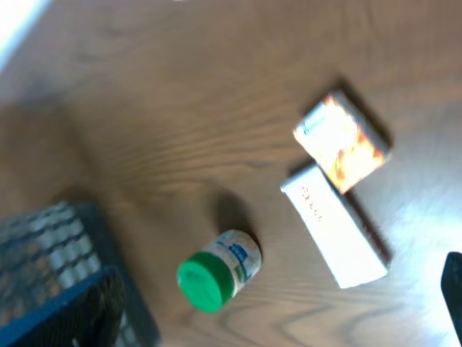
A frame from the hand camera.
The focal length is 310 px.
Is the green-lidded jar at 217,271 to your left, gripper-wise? Yep
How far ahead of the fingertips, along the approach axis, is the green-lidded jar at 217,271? 19.1 centimeters
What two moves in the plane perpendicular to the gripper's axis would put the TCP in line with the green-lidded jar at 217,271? Left: 6.7 centimeters / down: 16.7 centimeters
